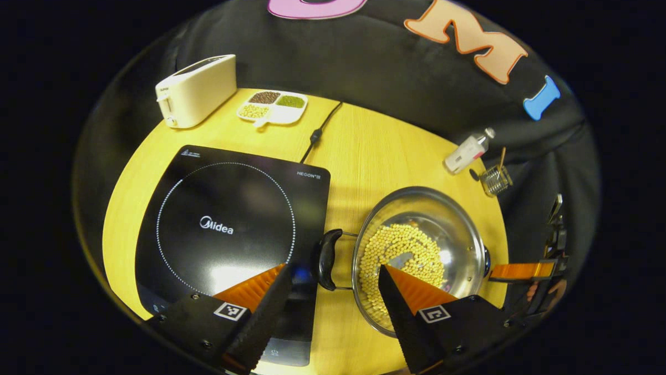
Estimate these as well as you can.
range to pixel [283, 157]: 29.2 centimetres
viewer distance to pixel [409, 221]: 27.5 centimetres
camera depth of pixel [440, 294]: 8.1 centimetres
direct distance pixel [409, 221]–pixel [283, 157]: 24.8 centimetres
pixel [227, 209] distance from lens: 17.4 centimetres
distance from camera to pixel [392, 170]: 34.6 centimetres
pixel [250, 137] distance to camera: 29.9 centimetres
